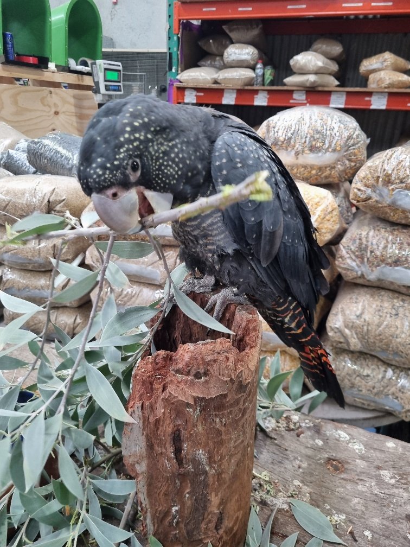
1. what depth is the eucalyptus leaf at <33, 451> at
Tell me briefly.
I'd estimate 0.553 m.
2. Tell me the distance between the camera and the thin twig at <178, 211>. Tell me briefly.
0.512 m or so.
3. What is the Euclidean distance between the surface at <212, 160> and the thin twig at <178, 211>? Tell me briefly.
Roughly 0.306 m.
4. In this picture, how far from the camera is the digital scale at <107, 80>? Tell me briefly.
Depth: 1.925 m.
5. Is it more than 2 m from the camera to the surface at <395, 463>? (yes/no)
no
6. Using depth, how far is the eucalyptus leaf at <33, 451> from the digital scale at <107, 80>? Tell me briefly.
I get 1.665 m.
7. Please report the distance between the lens and the surface at <212, 160>. Tell me briefly.
0.794 m.
8. How much distance separates the camera from the surface at <132, 151>? Tell me briefly.
About 0.669 m from the camera.
